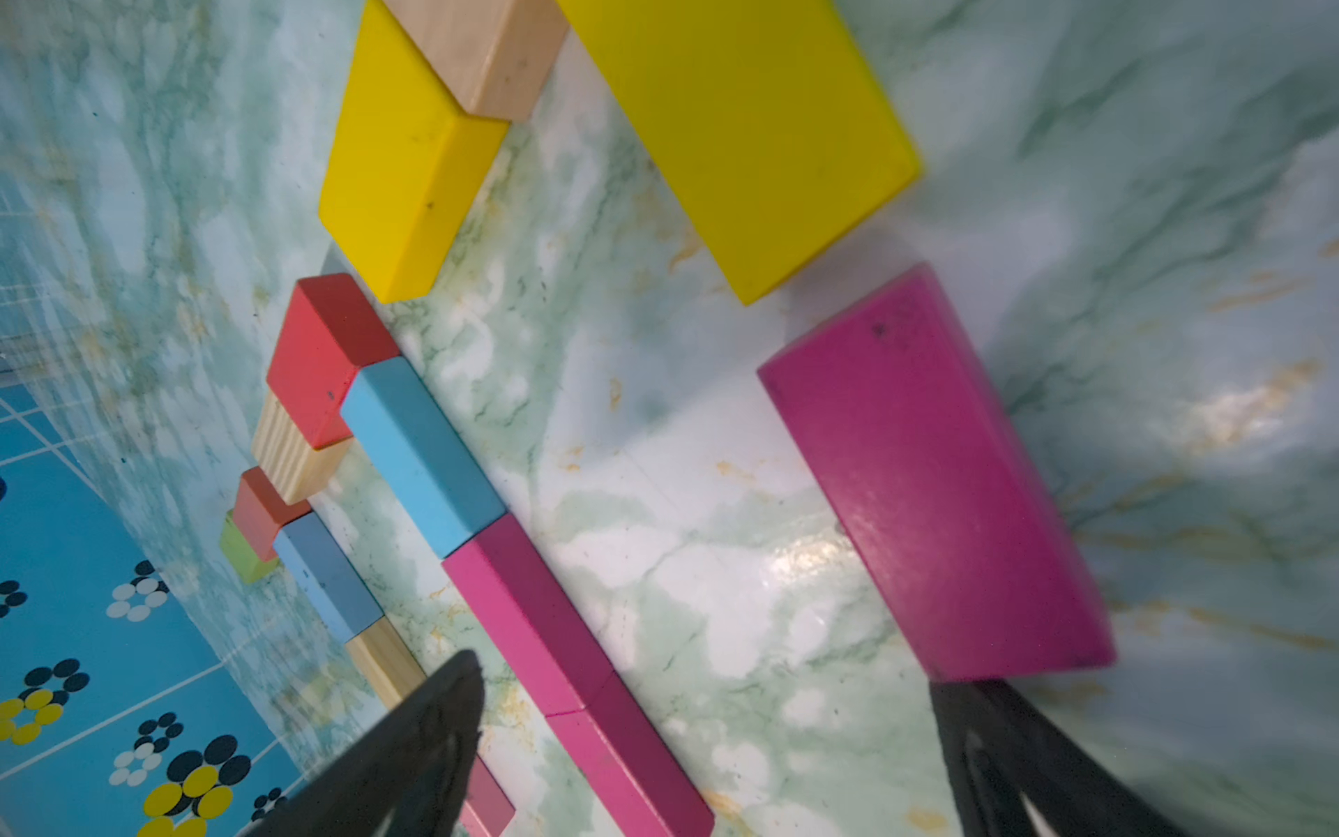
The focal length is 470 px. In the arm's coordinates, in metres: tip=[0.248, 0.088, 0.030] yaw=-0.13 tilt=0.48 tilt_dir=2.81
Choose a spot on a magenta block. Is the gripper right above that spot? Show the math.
Magenta block: at (644, 789)
Going straight down, the gripper lands at: (744, 594)
Error right in the picture ≈ -0.026 m
Error up in the picture ≈ -0.074 m
Picture right, in the arm's axes = (cos(yaw), sin(yaw)) = (cos(-0.13), sin(-0.13)) = (0.992, -0.130)
Picture up, in the arm's axes = (-sin(yaw), cos(yaw)) = (0.130, 0.992)
Move = error right × picture right + error up × picture up = -0.026 × (0.992, -0.130) + (-0.074) × (0.130, 0.992) = (-0.035, -0.070) m
Target = tip + move = (0.248, 0.088) + (-0.035, -0.070) = (0.213, 0.018) m
Length of the move = √((-0.035)² + (-0.070)²) = 0.078 m
Lined up (within 0.02 m)? 0.078 ≥ 0.02, so no
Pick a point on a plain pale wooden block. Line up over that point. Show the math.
Plain pale wooden block: at (490, 44)
Going straight down, the gripper lands at: (744, 594)
Error right in the picture ≈ -0.046 m
Error up in the picture ≈ 0.108 m
Picture right, in the arm's axes = (cos(yaw), sin(yaw)) = (cos(-0.13), sin(-0.13)) = (0.992, -0.130)
Picture up, in the arm's axes = (-sin(yaw), cos(yaw)) = (0.130, 0.992)
Move = error right × picture right + error up × picture up = -0.046 × (0.992, -0.130) + 0.108 × (0.130, 0.992) = (-0.032, 0.113) m
Target = tip + move = (0.248, 0.088) + (-0.032, 0.113) = (0.216, 0.201) m
Length of the move = √((-0.032)² + 0.113²) = 0.117 m
Lined up before the move (within 0.02 m)? 0.117 ≥ 0.02, so no
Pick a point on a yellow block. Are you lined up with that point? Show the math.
Yellow block: at (411, 155)
Going straight down, the gripper lands at: (744, 594)
Error right in the picture ≈ -0.073 m
Error up in the picture ≈ 0.092 m
Picture right, in the arm's axes = (cos(yaw), sin(yaw)) = (cos(-0.13), sin(-0.13)) = (0.992, -0.130)
Picture up, in the arm's axes = (-sin(yaw), cos(yaw)) = (0.130, 0.992)
Move = error right × picture right + error up × picture up = -0.073 × (0.992, -0.130) + 0.092 × (0.130, 0.992) = (-0.060, 0.101) m
Target = tip + move = (0.248, 0.088) + (-0.060, 0.101) = (0.188, 0.189) m
Length of the move = √((-0.060)² + 0.101²) = 0.117 m
Lined up (within 0.02 m)? 0.117 ≥ 0.02, so no
